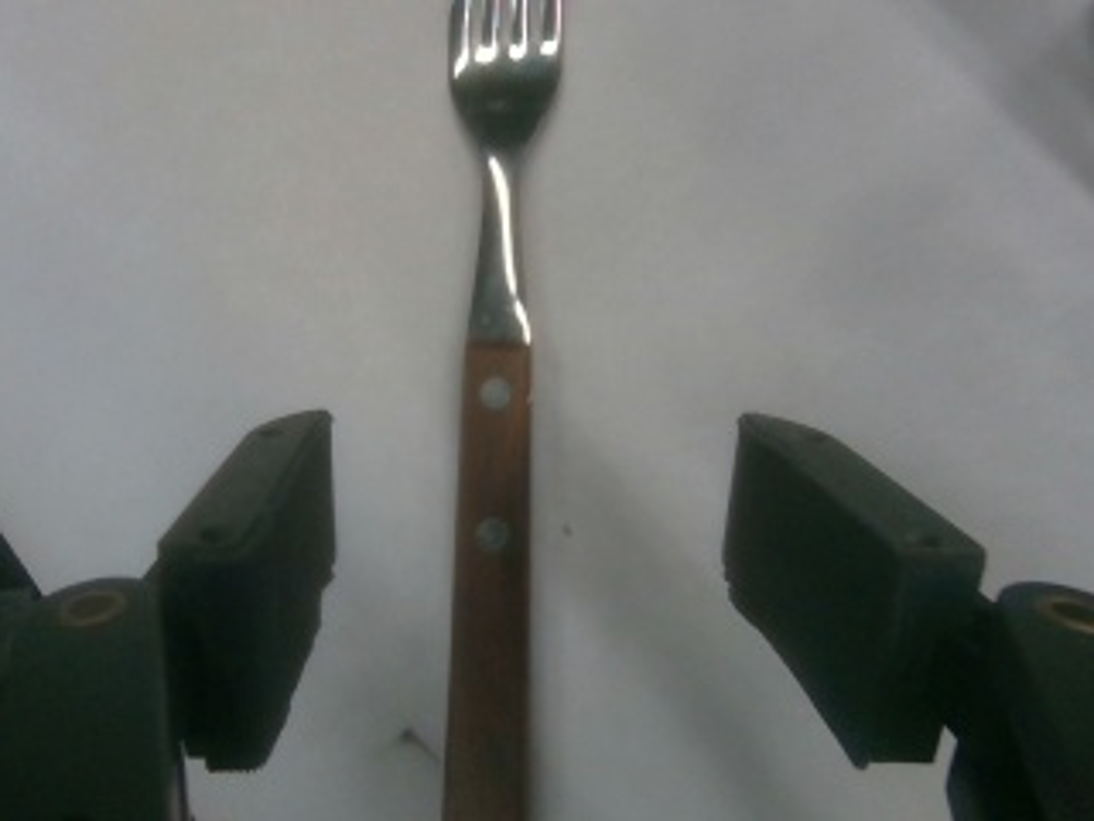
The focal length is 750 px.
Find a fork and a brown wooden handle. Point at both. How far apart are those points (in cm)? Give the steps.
Fork: pixel (494, 439), depth ≈ 14.8 cm
Brown wooden handle: pixel (487, 744), depth ≈ 14.2 cm
Difference in the image plane ≈ 5.8 cm
Depth difference = 14.8 − 14.2 = 0.6 cm
Distance = √(difference in the image plane² + depth difference²) = √(5.8² + 0.6²) = 5.8 cm
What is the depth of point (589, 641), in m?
0.15
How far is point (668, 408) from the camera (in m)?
0.15
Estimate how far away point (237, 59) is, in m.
0.17
